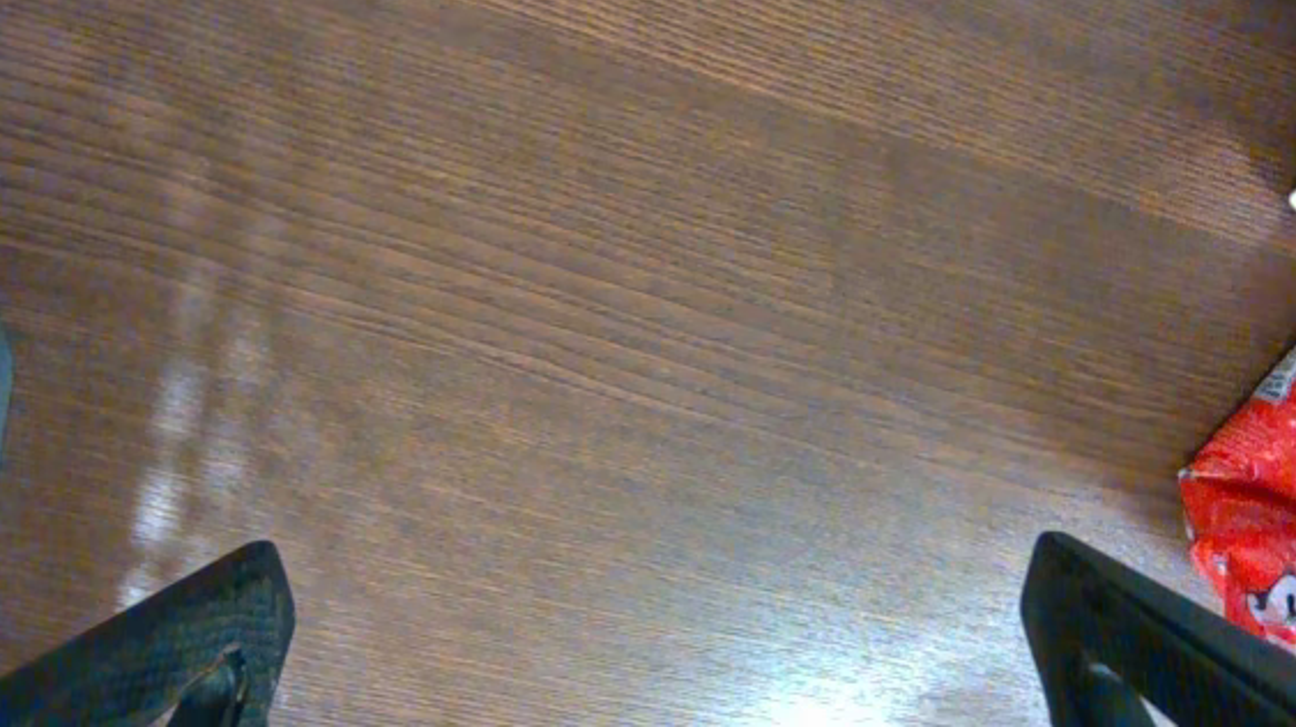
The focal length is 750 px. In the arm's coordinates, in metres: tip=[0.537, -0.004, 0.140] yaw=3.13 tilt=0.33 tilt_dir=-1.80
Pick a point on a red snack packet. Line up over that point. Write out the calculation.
Red snack packet: pixel (1287, 477)
Going straight down, the gripper lands at: (626, 358)
Error right in the picture ≈ 0.214 m
Error up in the picture ≈ -0.036 m
Picture right, in the arm's axes = (cos(yaw), sin(yaw)) = (cos(3.13), sin(3.13)) = (-1.000, 0.012)
Picture up, in the arm's axes = (-sin(yaw), cos(yaw)) = (-0.012, -1.000)
Move = error right · picture right + error up · picture up = 0.214 · (-1.000, 0.012) + (-0.036) · (-0.012, -1.000) = (-0.214, 0.039) m
New position = tip + move = (0.537, -0.004) + (-0.214, 0.039) = (0.323, 0.035) m
Length of the move = √((-0.214)² + 0.039²) = 0.218 m
Lined up to begin with (within 0.02 m)? 0.218 ≥ 0.02, so no
